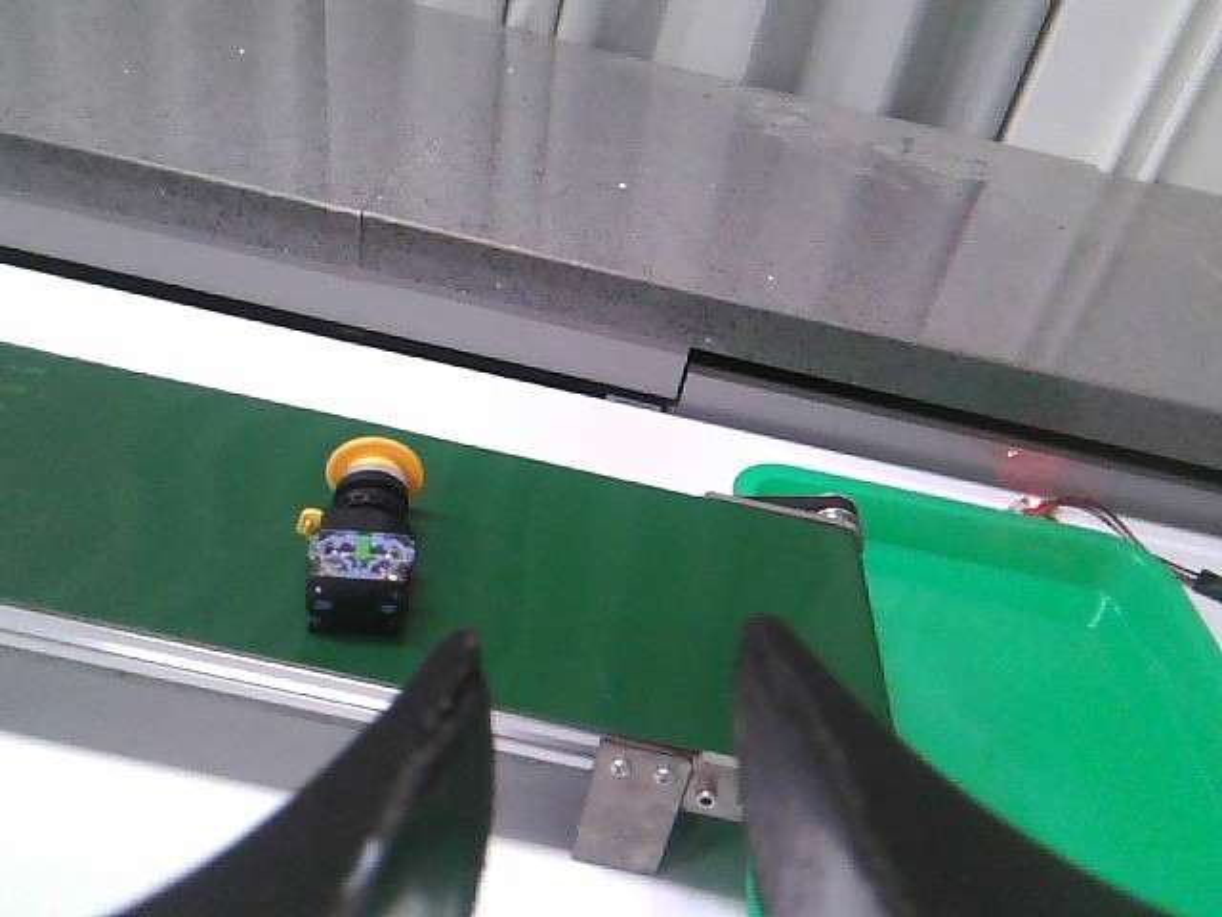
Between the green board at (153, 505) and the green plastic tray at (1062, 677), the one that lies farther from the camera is the green plastic tray.
